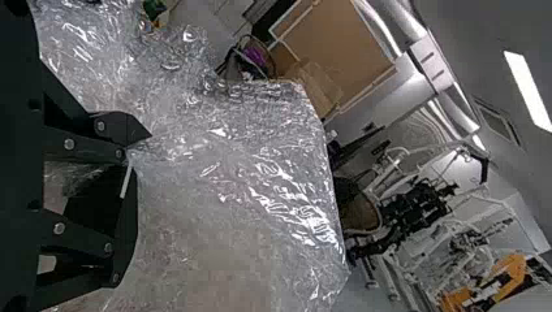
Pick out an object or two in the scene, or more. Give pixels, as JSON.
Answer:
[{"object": "bubble wrap", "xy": [241, 174]}]

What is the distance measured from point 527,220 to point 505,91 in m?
3.955

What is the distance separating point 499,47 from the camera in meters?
3.163

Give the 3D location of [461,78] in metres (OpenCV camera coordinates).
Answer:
(2.902, -1.222, 4.494)

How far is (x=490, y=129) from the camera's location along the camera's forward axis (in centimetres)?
496.7

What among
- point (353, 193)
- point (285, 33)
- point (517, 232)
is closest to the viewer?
point (353, 193)

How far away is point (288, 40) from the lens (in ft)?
11.061

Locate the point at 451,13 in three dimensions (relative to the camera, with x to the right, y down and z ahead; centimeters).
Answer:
(211.4, -175.2, 347.0)

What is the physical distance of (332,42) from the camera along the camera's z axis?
132.50 inches

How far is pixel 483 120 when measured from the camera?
193.38 inches

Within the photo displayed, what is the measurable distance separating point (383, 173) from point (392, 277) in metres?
1.602

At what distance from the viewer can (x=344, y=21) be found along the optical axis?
3259mm

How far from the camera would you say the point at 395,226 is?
119.99 inches

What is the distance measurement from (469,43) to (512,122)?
4.867ft

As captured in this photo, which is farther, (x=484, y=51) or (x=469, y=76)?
(x=469, y=76)

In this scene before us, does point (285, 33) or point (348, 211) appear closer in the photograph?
point (348, 211)

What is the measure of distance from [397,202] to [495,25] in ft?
7.109

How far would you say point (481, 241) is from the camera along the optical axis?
10.893 feet
